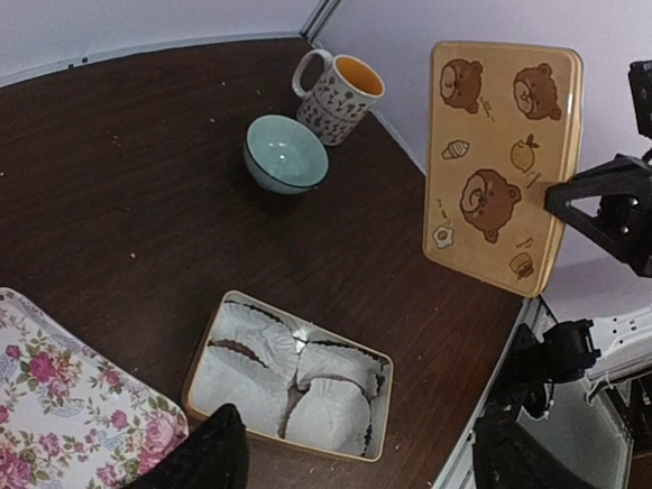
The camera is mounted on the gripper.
Which vertical direction in the frame gets the flowered tray near (74, 422) over to the green bowl near (284, 155)?
A: up
B: down

A

Suppose the flowered tray near (74, 422) doesn't move. Would the green bowl near (284, 155) have to travel farther from the camera or closer to the camera to reach it?
A: farther
B: closer

B

To close up the space between the gripper and the green bowl near (284, 155), which way should the gripper move sideways?
A: left
B: right

A

If the robot picked up the green bowl near (284, 155), which horizontal direction would it need to carry it to reach the flowered tray near (74, 422)?
A: right
B: left

B

